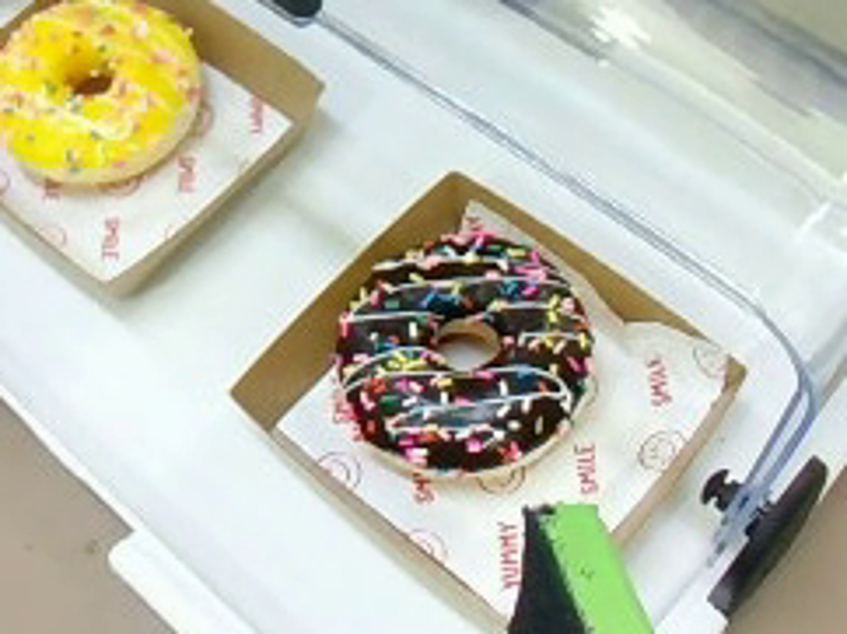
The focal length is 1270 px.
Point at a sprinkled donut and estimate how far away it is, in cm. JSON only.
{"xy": [481, 288], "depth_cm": 45.5}
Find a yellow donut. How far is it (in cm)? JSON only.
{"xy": [99, 78], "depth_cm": 56.1}
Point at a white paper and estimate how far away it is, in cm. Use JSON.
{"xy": [659, 376], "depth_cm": 44.3}
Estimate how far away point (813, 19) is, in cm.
155.9
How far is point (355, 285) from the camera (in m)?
0.475
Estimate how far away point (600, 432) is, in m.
0.436
